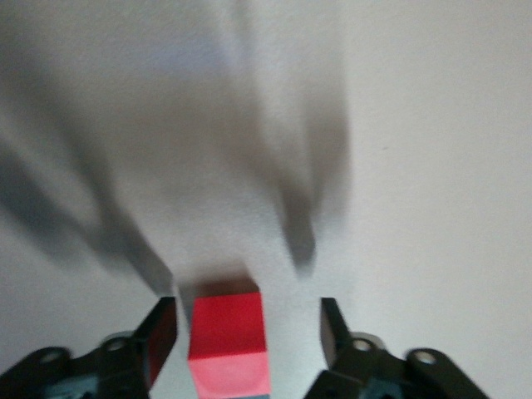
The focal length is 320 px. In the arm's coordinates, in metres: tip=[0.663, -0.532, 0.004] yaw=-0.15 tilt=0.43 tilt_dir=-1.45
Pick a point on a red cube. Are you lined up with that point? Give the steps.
Red cube: at (227, 343)
Spot straight below the gripper: (248, 324)
Offset right in the image ≈ -0.010 m
Offset up in the image ≈ 0.012 m (measured parallel to the ground, though from here the point appears below the landing spot)
Image right, in the arm's axes = (cos(yaw), sin(yaw)) = (cos(-0.15), sin(-0.15)) = (0.989, -0.149)
Image up, in the arm's axes = (-sin(yaw), cos(yaw)) = (0.149, 0.989)
Move = offset right × image right + offset up × image up = -0.010 × (0.989, -0.149) + 0.012 × (0.149, 0.989) = (-0.008, 0.013) m
Goal = tip + move = (0.663, -0.532) + (-0.008, 0.013) = (0.655, -0.519) m
Distance to move = √((-0.008)² + 0.013²) = 0.015 m
Lined up (within 0.02 m)? 0.015 < 0.02, so yes
